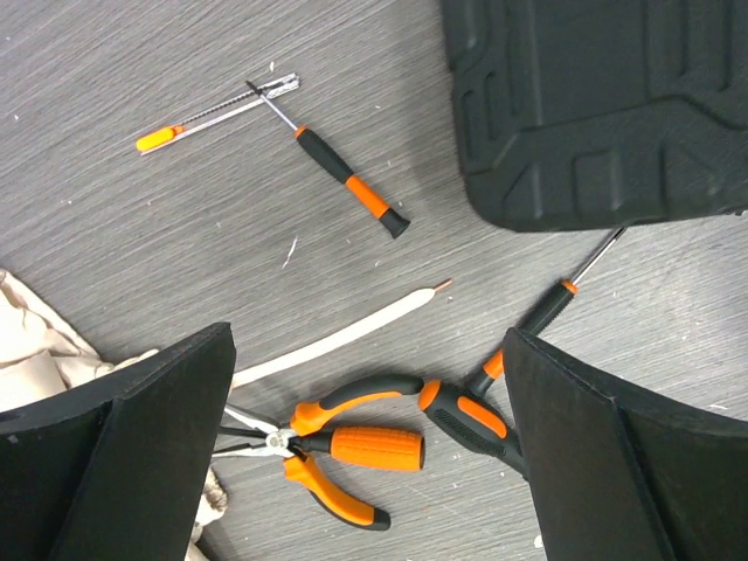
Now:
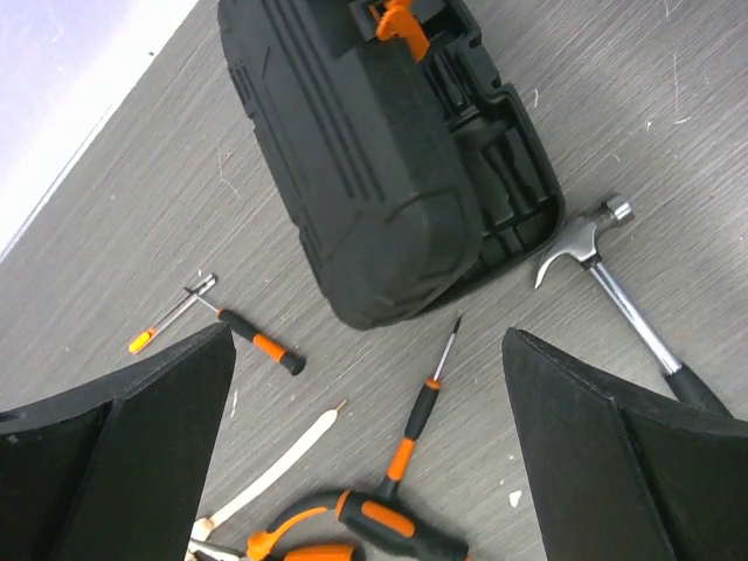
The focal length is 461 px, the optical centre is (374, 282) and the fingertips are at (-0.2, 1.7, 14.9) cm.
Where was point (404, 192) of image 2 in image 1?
out of view
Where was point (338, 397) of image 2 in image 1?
[440, 276]
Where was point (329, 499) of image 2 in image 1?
[402, 384]
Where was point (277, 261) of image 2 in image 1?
[401, 85]
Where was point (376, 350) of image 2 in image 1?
[507, 233]
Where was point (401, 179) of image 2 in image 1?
out of view
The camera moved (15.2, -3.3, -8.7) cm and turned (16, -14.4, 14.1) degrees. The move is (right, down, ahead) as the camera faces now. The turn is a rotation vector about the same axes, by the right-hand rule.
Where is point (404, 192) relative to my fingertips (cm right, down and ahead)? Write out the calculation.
Match in image 1: out of view, so can't triangulate
Depth ≈ 19.0 cm
Right of the camera = (x − centre x) × depth / focal length = (404 − 374) × 19.0 / 461 = 1.2 cm
Down from the camera = (y − centre y) × depth / focal length = (192 − 282) × 19.0 / 461 = -3.7 cm
Offset = (right, down, depth) − fingertips = (1.2, -3.7, 19.0) − (-0.2, 1.7, 14.9) = (1.4, -5.4, 4.1) cm
Is that point where the fingertips would close? no
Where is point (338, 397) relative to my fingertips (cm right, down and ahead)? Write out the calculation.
Match in image 1: (440, 276)
Lens distortion: small
With the camera's turn undone = (440, 276) rotated by (-16, 14.4, -14.1) degrees = (582, 378)
Disparity in x = 582 − 338 = 244 px
Pixels from centre = 582 − 374 = 208 px
Depth = (focal length × move right − pixels from centre × move ahead) / disparity = (461 × 15.2 − 208 × (-8.7)) / 244 = (7007.2 − (-1809.6)) / 244 = 8816.8 / 244 = 36.1 cm
Right of the camera = (x − centre x) × depth / focal length = (338 − 374) × 36.1 / 461 = -2.8 cm
Down from the camera = (y − centre y) × depth / focal length = (397 − 282) × 36.1 / 461 = 9.0 cm
Offset = (right, down, depth) − fingertips = (-2.8, 9.0, 36.1) − (-0.2, 1.7, 14.9) = (-2.6, 7.3, 21.2) cm
Is that point where the fingertips would close? no
